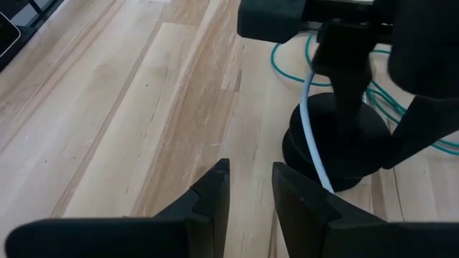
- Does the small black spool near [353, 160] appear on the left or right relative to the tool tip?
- Right
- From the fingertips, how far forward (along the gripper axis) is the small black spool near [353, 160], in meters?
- About 0.037 m
